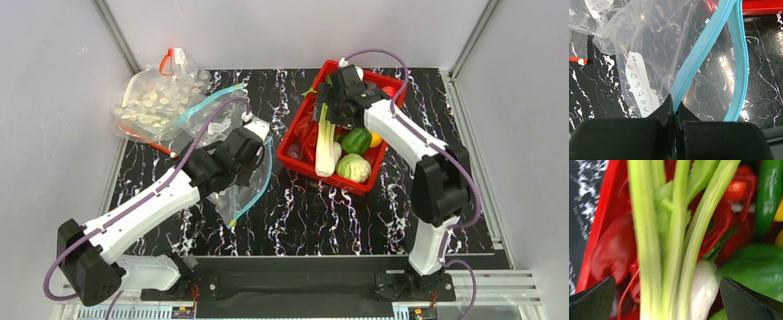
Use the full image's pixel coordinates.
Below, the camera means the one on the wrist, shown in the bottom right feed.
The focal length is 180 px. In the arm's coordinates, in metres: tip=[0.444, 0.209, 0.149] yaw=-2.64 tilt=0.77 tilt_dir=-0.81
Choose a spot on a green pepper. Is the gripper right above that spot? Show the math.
Green pepper: pixel (766, 269)
Going straight down, the gripper lands at: (669, 278)
Offset right in the image ≈ 0.084 m
Offset up in the image ≈ 0.005 m
Image right, in the arm's axes = (cos(yaw), sin(yaw)) = (cos(-2.64), sin(-2.64)) = (-0.877, -0.481)
Image up, in the arm's axes = (-sin(yaw), cos(yaw)) = (0.481, -0.877)
Move = offset right × image right + offset up × image up = 0.084 × (-0.877, -0.481) + 0.005 × (0.481, -0.877) = (-0.071, -0.045) m
Goal = tip + move = (0.444, 0.209) + (-0.071, -0.045) = (0.373, 0.164) m
Length of the move = √((-0.071)² + (-0.045)²) = 0.084 m
Lined up (within 0.02 m)? 0.084 ≥ 0.02, so no
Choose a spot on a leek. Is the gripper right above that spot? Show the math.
Leek: pixel (658, 283)
Going straight down, the gripper lands at: (669, 278)
Offset right in the image ≈ -0.010 m
Offset up in the image ≈ -0.004 m
Image right, in the arm's axes = (cos(yaw), sin(yaw)) = (cos(-2.64), sin(-2.64)) = (-0.877, -0.481)
Image up, in the arm's axes = (-sin(yaw), cos(yaw)) = (0.481, -0.877)
Move = offset right × image right + offset up × image up = -0.010 × (-0.877, -0.481) + (-0.004) × (0.481, -0.877) = (0.007, 0.008) m
Goal = tip + move = (0.444, 0.209) + (0.007, 0.008) = (0.451, 0.217) m
Length of the move = √(0.007² + 0.008²) = 0.011 m
Lined up (within 0.02 m)? 0.011 < 0.02, so yes
